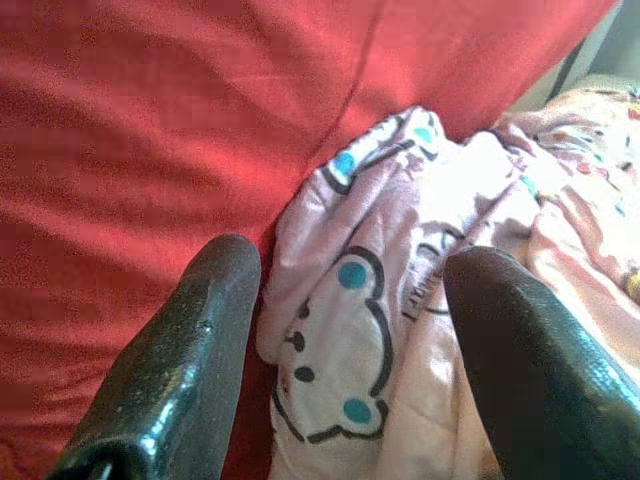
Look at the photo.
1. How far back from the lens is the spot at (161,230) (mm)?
238mm
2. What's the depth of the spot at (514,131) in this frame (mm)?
717mm
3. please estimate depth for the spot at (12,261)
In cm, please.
18.8cm
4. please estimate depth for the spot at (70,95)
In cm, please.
14.9cm
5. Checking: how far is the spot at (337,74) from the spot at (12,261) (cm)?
20.6cm
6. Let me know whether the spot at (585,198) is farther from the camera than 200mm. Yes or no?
yes
